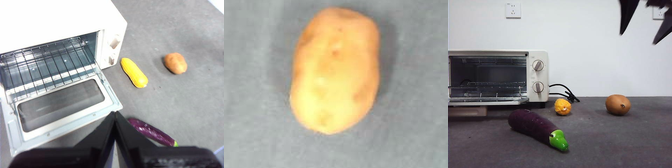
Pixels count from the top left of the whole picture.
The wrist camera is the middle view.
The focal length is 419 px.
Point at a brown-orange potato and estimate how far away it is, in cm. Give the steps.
Location: (335, 69)
Endpoints: (330, 133), (342, 8)
Size in pixels = sqrt((342 - 330)**2 + (133 - 8)**2) = 126 px
Actual size ~ 9.0 cm
Depth = focal length * actual size / size in pixels = 419 * 9.0 / 126 = 29.9 cm
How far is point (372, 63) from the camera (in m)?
0.290
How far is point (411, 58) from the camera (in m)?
0.333
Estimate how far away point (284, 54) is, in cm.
34.8
